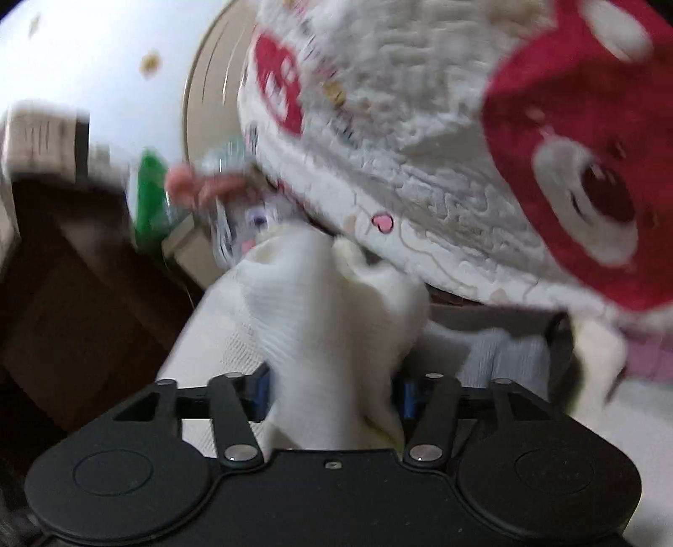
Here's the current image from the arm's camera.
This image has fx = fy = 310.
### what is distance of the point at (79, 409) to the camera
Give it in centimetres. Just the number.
42.8

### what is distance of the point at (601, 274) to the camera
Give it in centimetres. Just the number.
20.7

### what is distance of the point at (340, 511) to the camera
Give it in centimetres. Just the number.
4.3

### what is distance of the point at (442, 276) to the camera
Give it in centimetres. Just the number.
39.7

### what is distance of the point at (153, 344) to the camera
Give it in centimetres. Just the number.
46.1

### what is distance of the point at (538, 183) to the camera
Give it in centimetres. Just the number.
21.1

